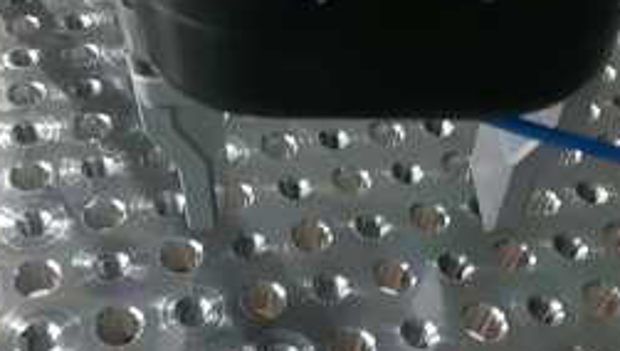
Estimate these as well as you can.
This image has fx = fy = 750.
[request] What's the spatial distance between point 497,255 and point 90,245? (Unit: inches)
[reply] 3.5
[request] Looking at this photo, is point 497,334 farther from the camera than point 406,144?
[reply] no
[request] depth from camera for point 90,245
(Unit: inches)
[reply] 6.1
[request] Depth estimate for point 497,255, please. (Unit: inches)
[reply] 6.6
